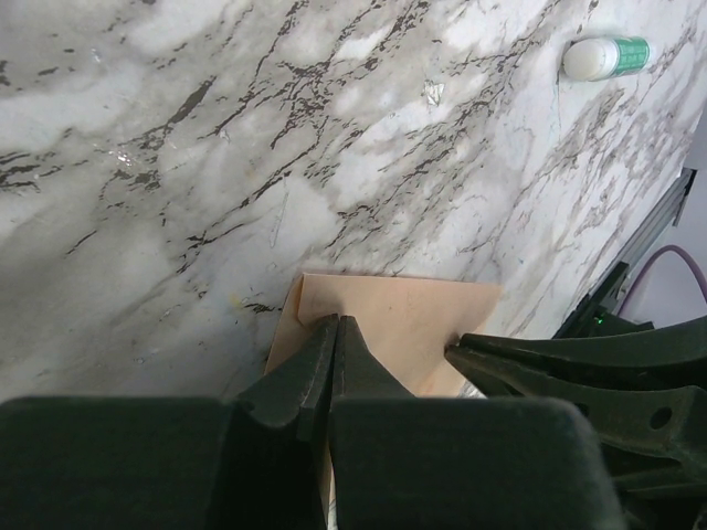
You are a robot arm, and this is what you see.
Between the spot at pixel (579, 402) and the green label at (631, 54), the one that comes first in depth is the spot at pixel (579, 402).
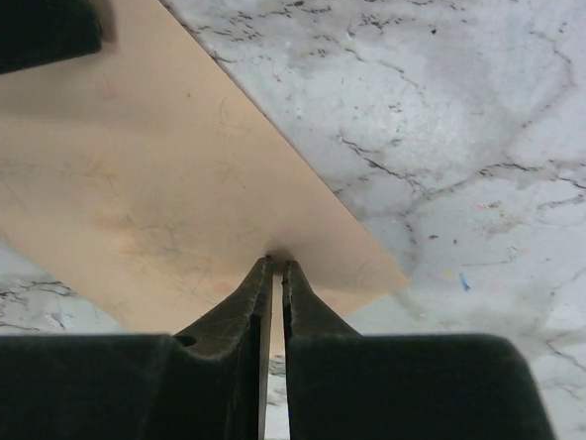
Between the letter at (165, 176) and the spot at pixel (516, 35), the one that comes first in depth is the spot at pixel (516, 35).
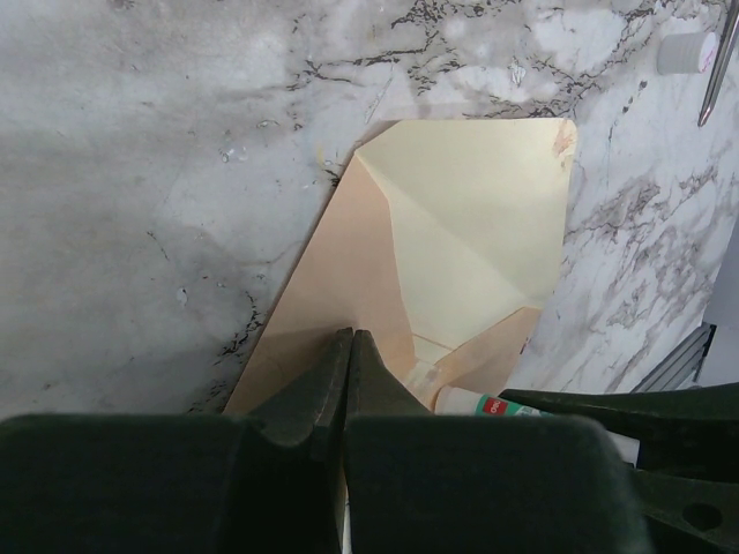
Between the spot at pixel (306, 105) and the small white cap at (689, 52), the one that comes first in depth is the spot at pixel (306, 105).
